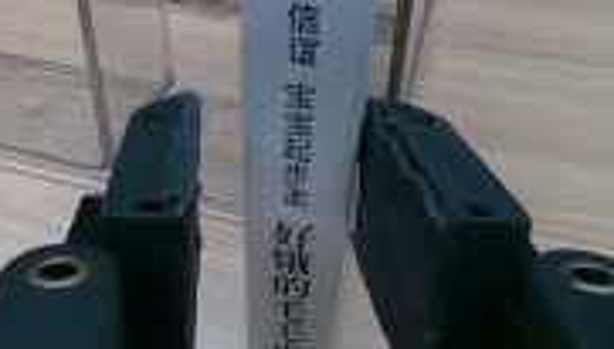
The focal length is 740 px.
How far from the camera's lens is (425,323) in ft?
0.263

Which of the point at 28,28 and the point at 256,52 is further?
the point at 28,28

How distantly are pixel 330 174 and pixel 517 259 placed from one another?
2.8 centimetres

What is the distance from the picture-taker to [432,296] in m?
0.079

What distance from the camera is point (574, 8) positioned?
29.8 cm

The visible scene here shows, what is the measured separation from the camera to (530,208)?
223 mm

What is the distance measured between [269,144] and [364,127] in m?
0.013

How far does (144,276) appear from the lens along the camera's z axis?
75 millimetres

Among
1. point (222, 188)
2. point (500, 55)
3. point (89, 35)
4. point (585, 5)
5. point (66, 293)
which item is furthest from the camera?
point (585, 5)

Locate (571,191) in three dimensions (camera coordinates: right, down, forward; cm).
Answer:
(7.7, 0.5, 22.8)

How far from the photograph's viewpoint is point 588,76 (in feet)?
0.875

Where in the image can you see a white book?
(313,150)

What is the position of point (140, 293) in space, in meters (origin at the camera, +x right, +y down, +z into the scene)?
(-0.017, 0.012, 0.076)

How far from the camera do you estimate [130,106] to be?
21.5 cm

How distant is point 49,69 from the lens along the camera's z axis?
261 millimetres

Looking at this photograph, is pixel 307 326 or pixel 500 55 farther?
pixel 500 55

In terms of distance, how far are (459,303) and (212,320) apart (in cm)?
12.4
